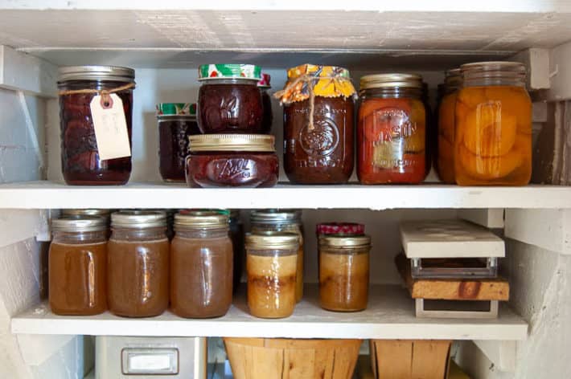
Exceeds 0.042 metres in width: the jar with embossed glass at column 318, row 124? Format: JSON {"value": true}
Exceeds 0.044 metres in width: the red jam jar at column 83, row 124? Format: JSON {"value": true}
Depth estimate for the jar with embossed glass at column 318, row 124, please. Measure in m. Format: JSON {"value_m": 1.32}
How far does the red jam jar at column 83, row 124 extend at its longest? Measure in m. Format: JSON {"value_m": 0.17}
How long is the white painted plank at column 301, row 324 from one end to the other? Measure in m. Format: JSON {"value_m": 0.73}
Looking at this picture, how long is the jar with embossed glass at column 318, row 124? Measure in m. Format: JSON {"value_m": 0.17}
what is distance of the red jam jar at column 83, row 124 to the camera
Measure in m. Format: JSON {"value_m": 1.31}
